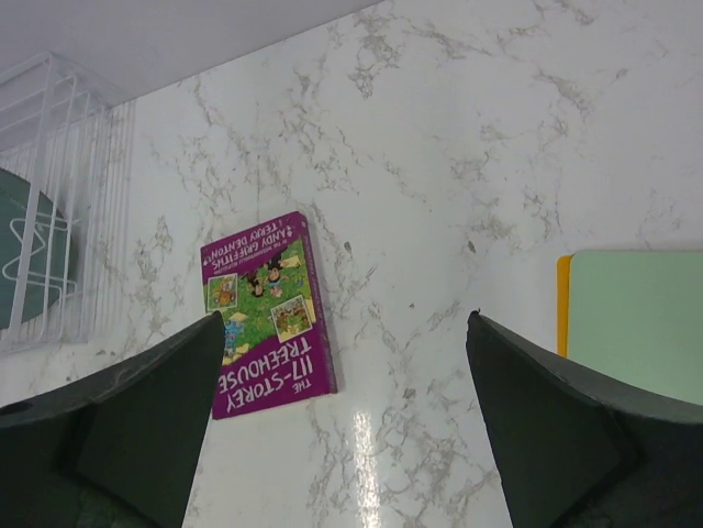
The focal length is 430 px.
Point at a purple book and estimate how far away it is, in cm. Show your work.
Location: (259, 277)
Endpoints: (244, 231), (275, 404)
Apparent size = √((275 − 244)² + (404 − 231)²) = 176 px
Actual size ≈ 19.2 cm
Depth = focal length × actual size ÷ apparent size = 430 × 19.2 ÷ 176 = 46.9 cm
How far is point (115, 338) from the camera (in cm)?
55.2
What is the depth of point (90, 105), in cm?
68.0
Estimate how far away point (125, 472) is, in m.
0.08
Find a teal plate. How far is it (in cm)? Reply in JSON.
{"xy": [18, 189], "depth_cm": 57.9}
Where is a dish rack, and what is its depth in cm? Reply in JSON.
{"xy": [59, 127], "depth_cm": 72.1}
